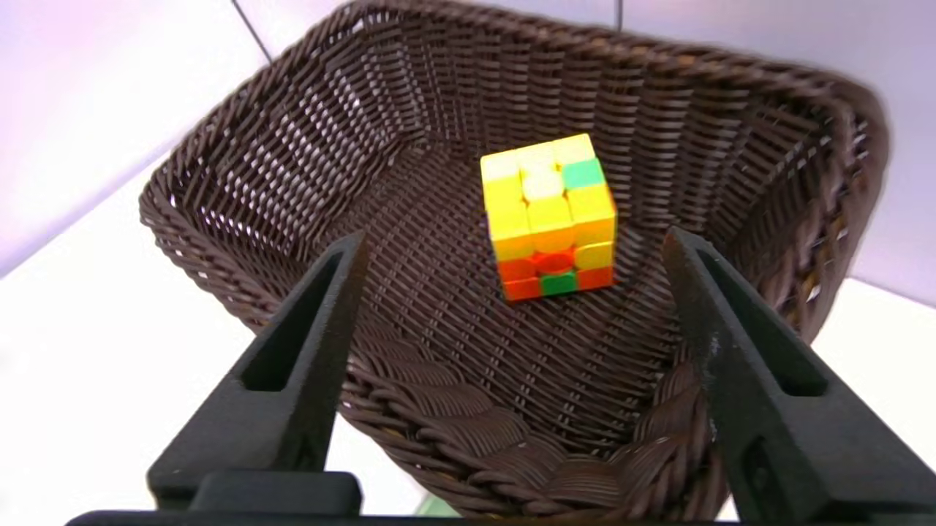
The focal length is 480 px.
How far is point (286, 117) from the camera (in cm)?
29.4
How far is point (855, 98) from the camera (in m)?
0.164
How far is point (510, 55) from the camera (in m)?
0.254
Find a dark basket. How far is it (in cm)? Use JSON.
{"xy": [528, 400], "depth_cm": 23.2}
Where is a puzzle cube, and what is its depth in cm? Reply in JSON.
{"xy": [550, 209], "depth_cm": 21.9}
